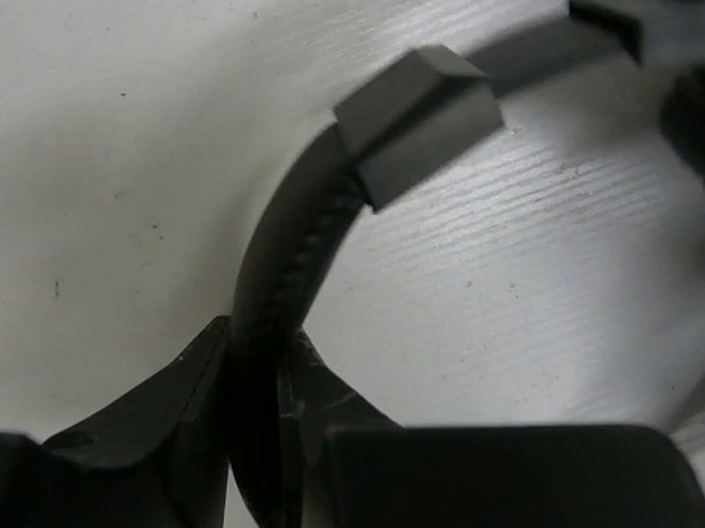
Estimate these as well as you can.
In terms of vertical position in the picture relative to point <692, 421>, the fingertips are further up.
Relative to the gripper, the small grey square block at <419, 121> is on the right.
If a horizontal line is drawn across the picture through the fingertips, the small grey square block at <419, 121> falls above it.
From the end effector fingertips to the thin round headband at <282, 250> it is 45 mm.
